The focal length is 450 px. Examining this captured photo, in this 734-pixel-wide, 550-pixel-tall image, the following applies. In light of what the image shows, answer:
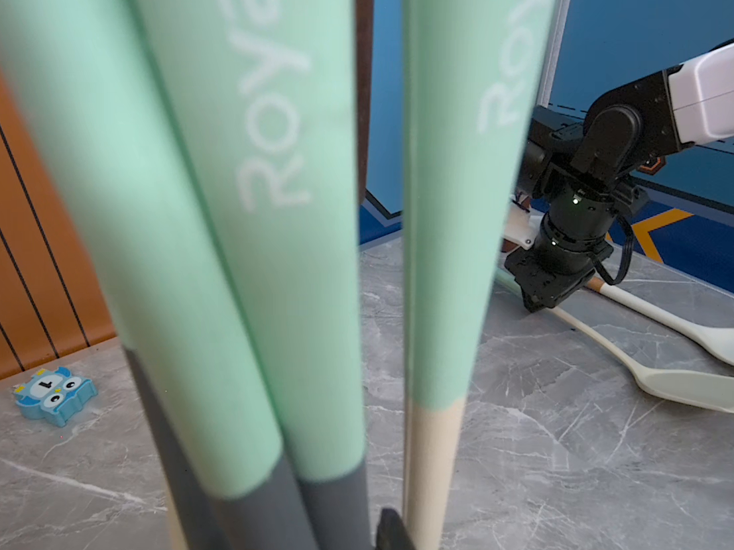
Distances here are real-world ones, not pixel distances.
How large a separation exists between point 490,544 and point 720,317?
432 millimetres

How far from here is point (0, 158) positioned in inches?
16.41

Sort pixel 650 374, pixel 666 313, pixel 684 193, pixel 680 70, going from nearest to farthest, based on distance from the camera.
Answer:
pixel 680 70 → pixel 650 374 → pixel 666 313 → pixel 684 193

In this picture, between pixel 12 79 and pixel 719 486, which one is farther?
pixel 719 486

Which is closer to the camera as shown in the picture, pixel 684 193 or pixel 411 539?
pixel 411 539

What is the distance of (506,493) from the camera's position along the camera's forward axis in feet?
1.223

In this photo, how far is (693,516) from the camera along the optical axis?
36.2 cm

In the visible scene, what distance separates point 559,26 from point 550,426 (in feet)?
2.121

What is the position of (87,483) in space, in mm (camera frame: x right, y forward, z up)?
(-242, 366, -169)

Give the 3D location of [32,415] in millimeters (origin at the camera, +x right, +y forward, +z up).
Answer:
(-332, 417, -131)

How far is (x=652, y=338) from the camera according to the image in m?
0.535

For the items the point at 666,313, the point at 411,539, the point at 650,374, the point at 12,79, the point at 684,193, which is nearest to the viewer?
the point at 12,79

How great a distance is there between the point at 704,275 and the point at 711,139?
448 mm

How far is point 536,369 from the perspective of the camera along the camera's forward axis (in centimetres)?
49.0

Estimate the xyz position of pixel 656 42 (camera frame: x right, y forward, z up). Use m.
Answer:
(0.420, 0.685, 0.318)

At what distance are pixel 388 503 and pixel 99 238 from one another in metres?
0.368

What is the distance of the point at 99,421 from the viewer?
1.375ft

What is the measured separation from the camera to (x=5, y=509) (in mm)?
344

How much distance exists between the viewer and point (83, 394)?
43.5 centimetres

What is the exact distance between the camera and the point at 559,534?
346mm

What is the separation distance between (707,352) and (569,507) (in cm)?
28.2

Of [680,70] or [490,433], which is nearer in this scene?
[680,70]

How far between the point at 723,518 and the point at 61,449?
1.837ft
